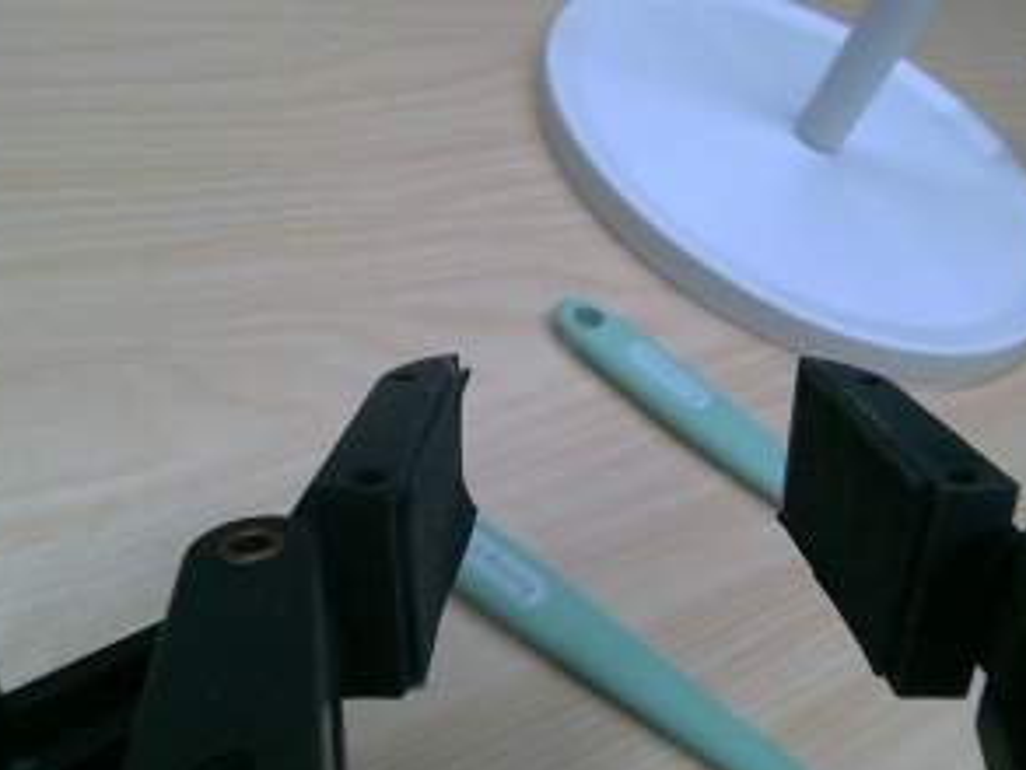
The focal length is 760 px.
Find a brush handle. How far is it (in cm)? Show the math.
Location: (695, 411)
Edge pixels: (656, 419), (692, 372)
Apparent size = √((692 − 656)² + (419 − 372)²) = 59 px
Actual size ≈ 1.6 cm
Distance from the camera = focal length × actual size / apparent size = 760 × 1.6 / 59 = 20.6 cm
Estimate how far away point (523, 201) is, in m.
0.228
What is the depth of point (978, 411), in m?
0.237
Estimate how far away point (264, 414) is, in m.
0.162
